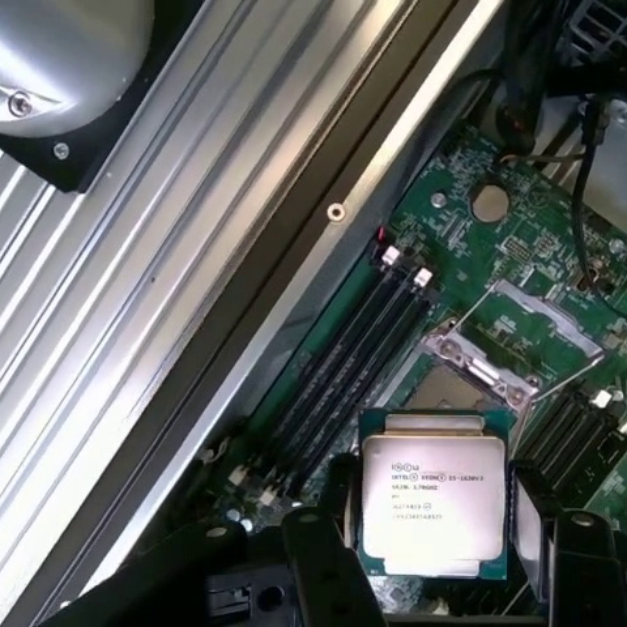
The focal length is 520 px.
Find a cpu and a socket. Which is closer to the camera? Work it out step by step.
Cpu: pixel (434, 490), depth ≈ 14.0 cm
Socket: pixel (460, 388), depth ≈ 28.7 cm
Comparison: 14.0 < 28.7
Closer: cpu
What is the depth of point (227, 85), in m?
0.309
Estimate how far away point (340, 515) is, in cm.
11.2
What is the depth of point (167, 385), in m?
0.141
